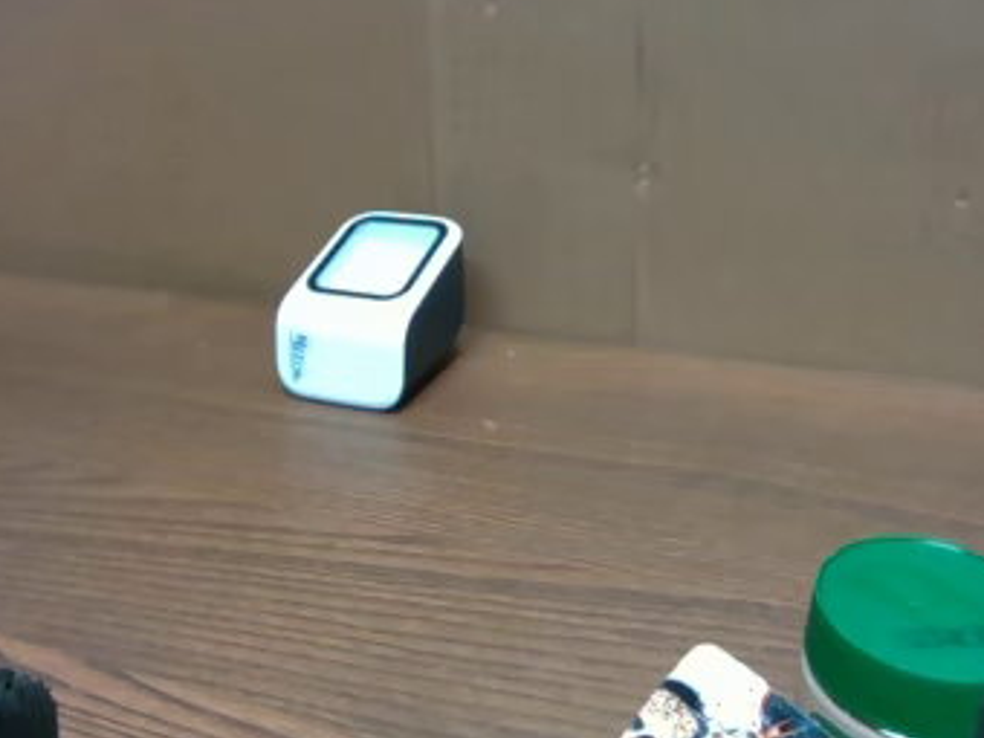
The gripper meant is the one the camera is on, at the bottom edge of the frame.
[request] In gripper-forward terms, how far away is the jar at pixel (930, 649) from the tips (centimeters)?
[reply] 13.0
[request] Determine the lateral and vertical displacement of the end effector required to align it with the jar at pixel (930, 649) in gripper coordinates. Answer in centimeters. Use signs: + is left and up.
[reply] (-10.8, -10.2)
